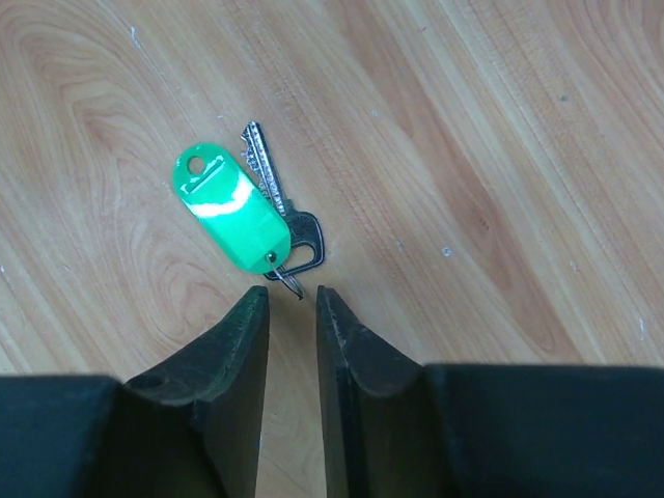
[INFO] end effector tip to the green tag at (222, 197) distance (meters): 0.04
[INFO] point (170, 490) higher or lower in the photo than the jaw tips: lower
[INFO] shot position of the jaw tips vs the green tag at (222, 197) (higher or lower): lower
